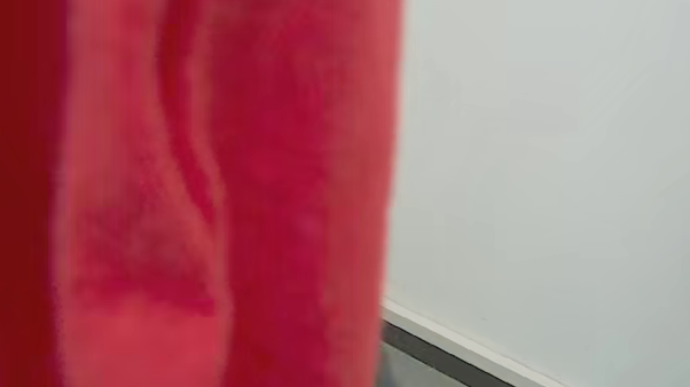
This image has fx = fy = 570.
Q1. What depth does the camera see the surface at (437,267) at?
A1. roughly 70 cm

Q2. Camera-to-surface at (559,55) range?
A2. roughly 52 cm

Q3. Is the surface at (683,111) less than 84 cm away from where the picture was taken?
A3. yes

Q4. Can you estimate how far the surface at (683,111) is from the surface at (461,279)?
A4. roughly 30 cm

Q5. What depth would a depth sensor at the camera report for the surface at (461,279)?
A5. roughly 68 cm

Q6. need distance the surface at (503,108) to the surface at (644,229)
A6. roughly 17 cm

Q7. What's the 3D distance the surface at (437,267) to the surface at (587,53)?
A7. roughly 30 cm

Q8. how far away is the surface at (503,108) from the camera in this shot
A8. roughly 57 cm

